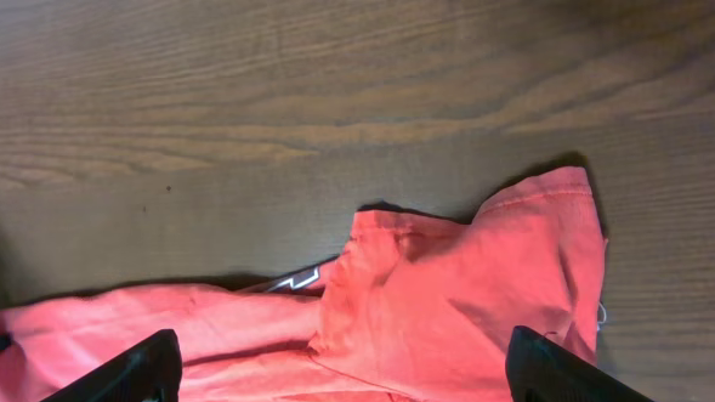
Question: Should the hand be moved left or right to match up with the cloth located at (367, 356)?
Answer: right

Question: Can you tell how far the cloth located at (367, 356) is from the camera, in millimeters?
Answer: 281 mm

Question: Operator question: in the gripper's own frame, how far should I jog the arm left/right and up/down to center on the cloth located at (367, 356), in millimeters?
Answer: right: 18 mm; down: 136 mm

